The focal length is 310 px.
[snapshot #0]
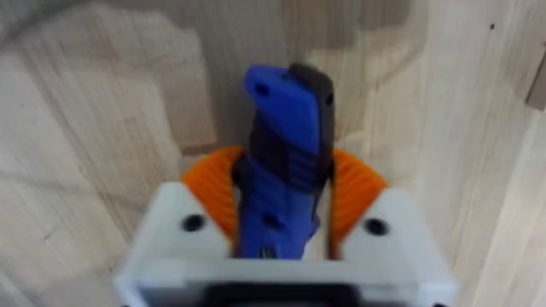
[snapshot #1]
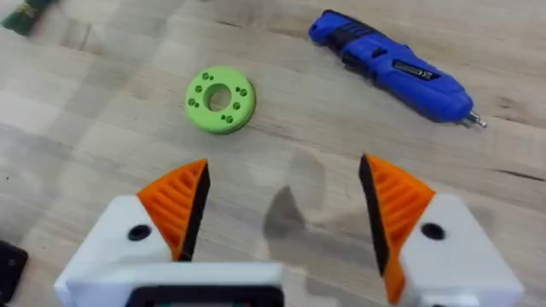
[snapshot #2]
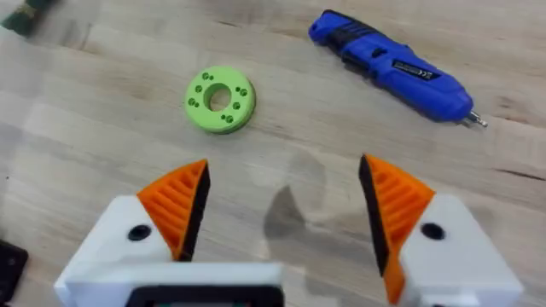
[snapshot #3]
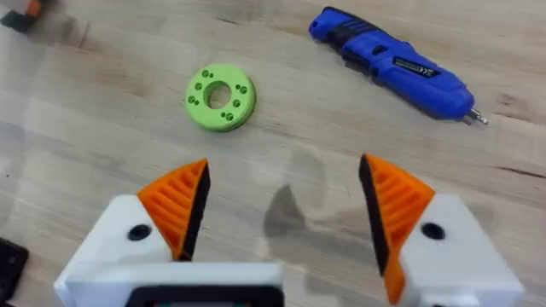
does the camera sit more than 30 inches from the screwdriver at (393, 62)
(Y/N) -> N
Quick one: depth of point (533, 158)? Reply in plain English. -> Depth: 13.8 inches.
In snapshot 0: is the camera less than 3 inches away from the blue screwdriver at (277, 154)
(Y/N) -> N
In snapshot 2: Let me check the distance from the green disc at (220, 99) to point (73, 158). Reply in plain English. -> Estimated: 8.9 inches.
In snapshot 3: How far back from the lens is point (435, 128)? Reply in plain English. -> Approximately 14.7 inches.
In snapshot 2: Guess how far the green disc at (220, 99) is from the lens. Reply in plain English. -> Approximately 16.5 inches.
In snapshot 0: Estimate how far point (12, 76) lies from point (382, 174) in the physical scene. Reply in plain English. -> My estimate is 9.9 inches.
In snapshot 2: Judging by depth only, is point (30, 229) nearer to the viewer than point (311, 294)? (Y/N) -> N
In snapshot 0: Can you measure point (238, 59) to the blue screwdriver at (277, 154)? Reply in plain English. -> The distance is about 2.5 inches.
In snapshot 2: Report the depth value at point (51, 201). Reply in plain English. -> I'd estimate 17.0 inches.
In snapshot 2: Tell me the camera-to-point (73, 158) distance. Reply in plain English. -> Maybe 17.3 inches.
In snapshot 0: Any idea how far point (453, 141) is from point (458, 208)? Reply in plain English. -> approx 3.1 inches
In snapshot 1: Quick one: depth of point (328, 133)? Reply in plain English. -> Point (328, 133) sits about 15.4 inches away.
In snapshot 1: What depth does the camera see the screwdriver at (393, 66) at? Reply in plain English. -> It's about 13.9 inches away.
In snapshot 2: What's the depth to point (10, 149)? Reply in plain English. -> Maybe 18.0 inches.
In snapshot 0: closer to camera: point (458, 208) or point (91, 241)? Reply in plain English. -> Point (91, 241) is closer to the camera.
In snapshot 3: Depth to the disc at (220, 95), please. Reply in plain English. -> Somewhere near 16.4 inches.
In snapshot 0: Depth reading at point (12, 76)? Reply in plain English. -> Its depth is about 6.6 inches.
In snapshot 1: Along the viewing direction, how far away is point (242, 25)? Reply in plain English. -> It's about 17.3 inches away.
